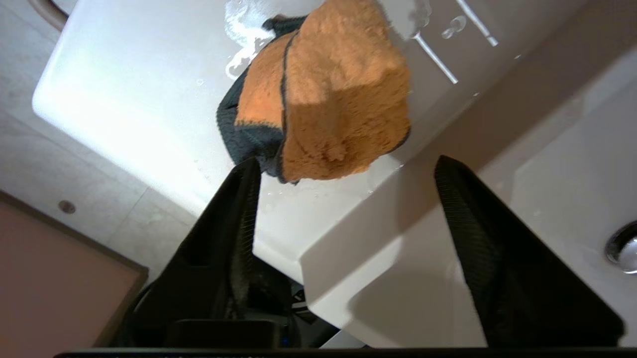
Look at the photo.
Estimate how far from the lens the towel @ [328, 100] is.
14.7 centimetres
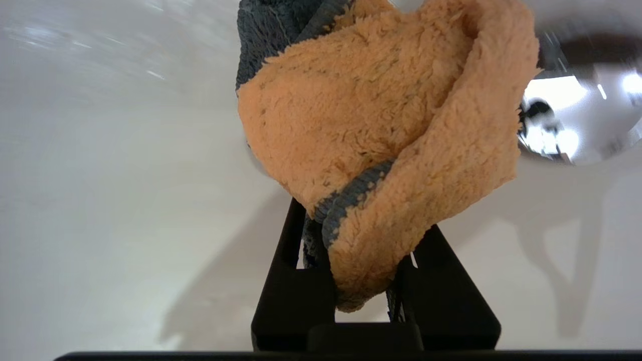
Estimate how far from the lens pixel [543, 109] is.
16.7 centimetres
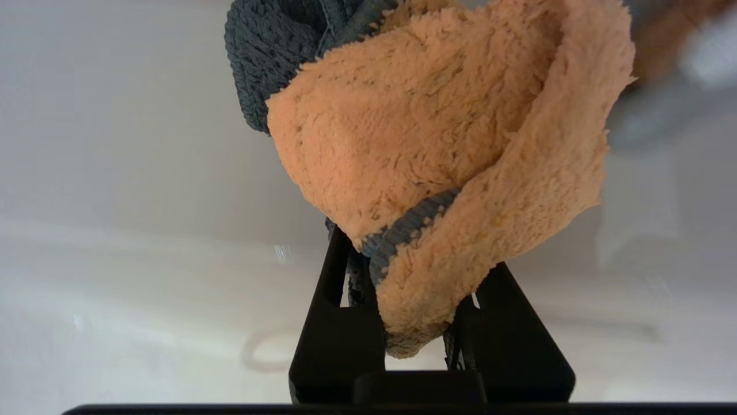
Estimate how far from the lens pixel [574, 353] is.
18.9 centimetres
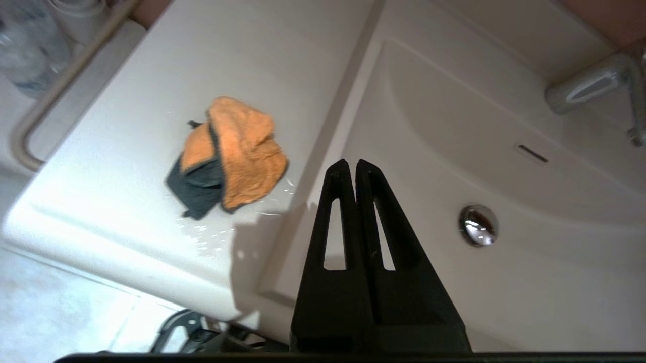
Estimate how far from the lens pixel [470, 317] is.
44.4 centimetres
